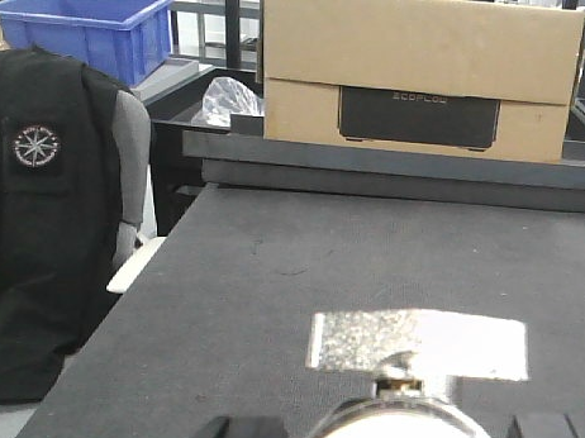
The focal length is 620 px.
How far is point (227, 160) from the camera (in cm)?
96.4
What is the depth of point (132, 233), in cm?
112.2
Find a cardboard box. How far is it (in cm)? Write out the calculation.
Location: (433, 76)
Edges: (264, 60), (572, 87)
Size in the image = sqrt((572 - 264)**2 + (87 - 60)**2) = 309 px
Physical size ~ 47.4 cm
Distance from the camera = focal length * physical size / size in the image = 620 * 47.4 / 309 = 95.1 cm
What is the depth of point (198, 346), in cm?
60.7
